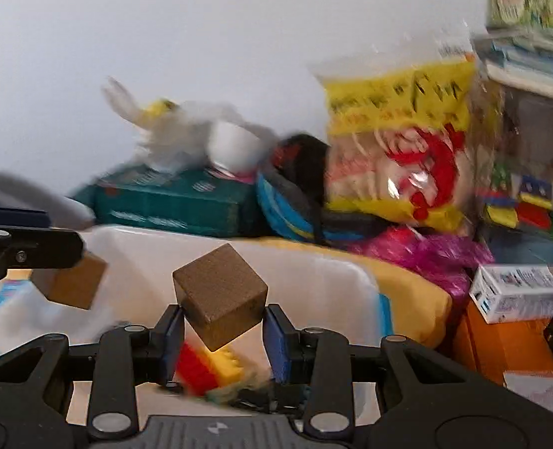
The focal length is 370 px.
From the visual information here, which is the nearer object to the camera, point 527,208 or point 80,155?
point 527,208

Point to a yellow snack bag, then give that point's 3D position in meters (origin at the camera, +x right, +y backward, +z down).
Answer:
(397, 152), at (0.160, -0.462, -0.093)

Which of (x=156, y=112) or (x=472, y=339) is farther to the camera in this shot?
(x=156, y=112)

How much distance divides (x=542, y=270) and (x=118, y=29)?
30.61 inches

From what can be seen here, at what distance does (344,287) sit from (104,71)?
642 mm

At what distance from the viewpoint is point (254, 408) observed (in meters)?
0.291

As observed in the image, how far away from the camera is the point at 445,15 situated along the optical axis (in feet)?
1.532

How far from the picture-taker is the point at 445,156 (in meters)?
0.429

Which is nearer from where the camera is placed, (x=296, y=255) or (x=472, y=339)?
(x=296, y=255)

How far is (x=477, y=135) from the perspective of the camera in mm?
435

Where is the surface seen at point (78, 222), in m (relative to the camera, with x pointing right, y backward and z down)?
(-0.512, -0.871, -0.007)

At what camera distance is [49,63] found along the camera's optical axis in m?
0.644

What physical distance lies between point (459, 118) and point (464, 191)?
97 mm

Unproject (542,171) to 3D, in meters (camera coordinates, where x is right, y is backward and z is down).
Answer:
(0.336, -0.374, -0.065)

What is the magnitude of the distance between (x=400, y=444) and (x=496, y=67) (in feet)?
1.211

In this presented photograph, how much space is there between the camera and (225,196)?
545mm

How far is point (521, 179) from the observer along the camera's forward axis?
1.293ft

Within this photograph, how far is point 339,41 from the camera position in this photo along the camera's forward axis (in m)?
0.546
